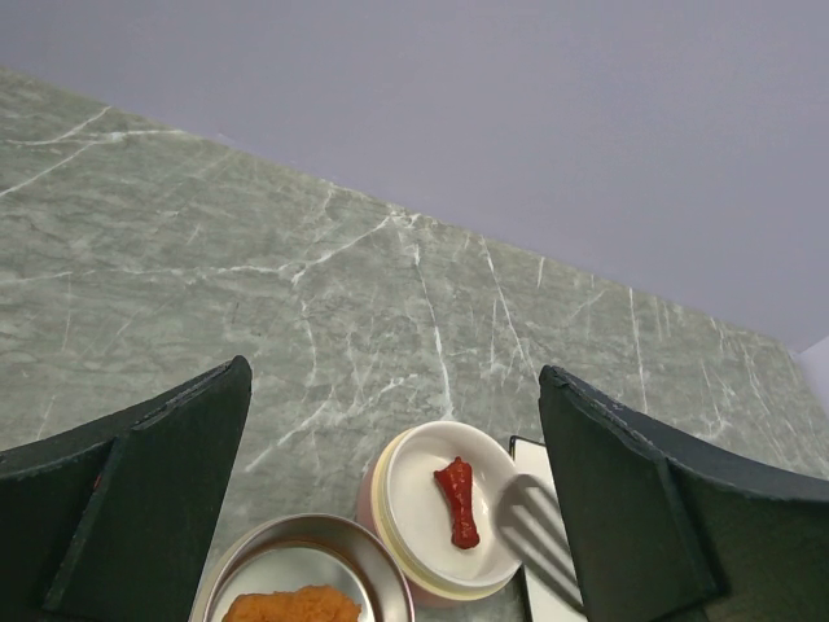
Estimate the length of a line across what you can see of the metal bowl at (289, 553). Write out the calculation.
Actual size ≈ 10.3 cm
Opposite edges: (214, 568), (398, 568)
Size in pixels = 398 − 214 = 184 px
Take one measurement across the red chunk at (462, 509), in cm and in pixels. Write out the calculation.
Actual size ≈ 5.8 cm
Opposite edges: (451, 463), (472, 547)
Size in pixels = √((472 − 451)² + (547 − 463)²) = 87 px
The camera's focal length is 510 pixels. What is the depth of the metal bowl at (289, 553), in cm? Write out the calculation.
Depth = focal length × actual size / size in pixels = 510 × 10.3 / 184 = 28.5 cm
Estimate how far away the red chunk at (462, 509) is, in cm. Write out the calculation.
Depth = focal length × actual size / size in pixels = 510 × 5.8 / 87 = 34.0 cm
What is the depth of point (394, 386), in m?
0.432
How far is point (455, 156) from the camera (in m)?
0.555
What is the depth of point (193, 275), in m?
0.414
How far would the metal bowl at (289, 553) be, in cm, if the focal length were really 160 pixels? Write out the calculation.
Depth = focal length × actual size / size in pixels = 160 × 10.3 / 184 = 9.0 cm
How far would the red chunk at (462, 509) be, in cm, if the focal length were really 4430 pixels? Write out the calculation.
Depth = focal length × actual size / size in pixels = 4430 × 5.8 / 87 = 295.3 cm
